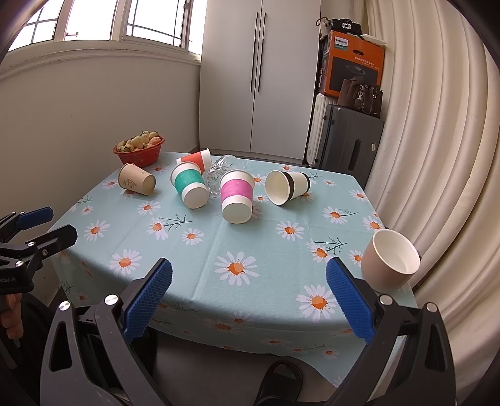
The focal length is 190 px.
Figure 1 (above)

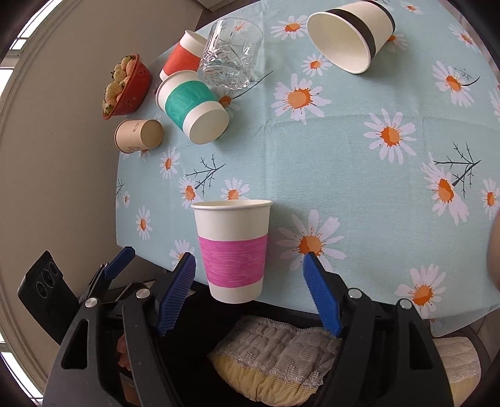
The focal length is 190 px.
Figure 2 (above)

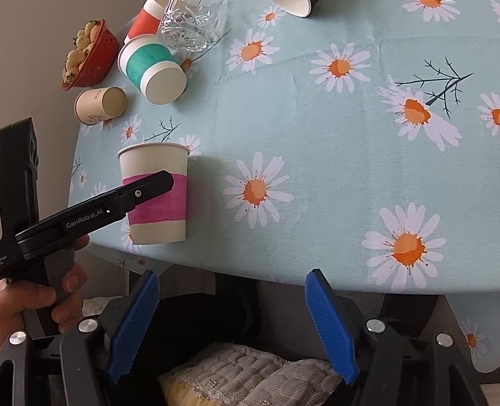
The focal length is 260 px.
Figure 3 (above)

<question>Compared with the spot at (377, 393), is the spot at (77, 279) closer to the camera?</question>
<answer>no</answer>
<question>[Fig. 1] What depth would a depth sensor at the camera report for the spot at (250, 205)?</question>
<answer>0.345 m</answer>
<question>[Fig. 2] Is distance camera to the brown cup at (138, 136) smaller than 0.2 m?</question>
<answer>no</answer>
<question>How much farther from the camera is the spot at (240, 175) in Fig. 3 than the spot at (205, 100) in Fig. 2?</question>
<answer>0.050 m</answer>
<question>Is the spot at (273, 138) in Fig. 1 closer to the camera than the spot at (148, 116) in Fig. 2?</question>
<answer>no</answer>
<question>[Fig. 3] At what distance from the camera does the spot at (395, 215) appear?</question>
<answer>0.161 m</answer>
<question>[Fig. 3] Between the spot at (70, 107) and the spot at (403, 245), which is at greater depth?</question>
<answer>the spot at (70, 107)</answer>
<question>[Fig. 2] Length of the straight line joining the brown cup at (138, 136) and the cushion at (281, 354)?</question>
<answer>0.526 m</answer>
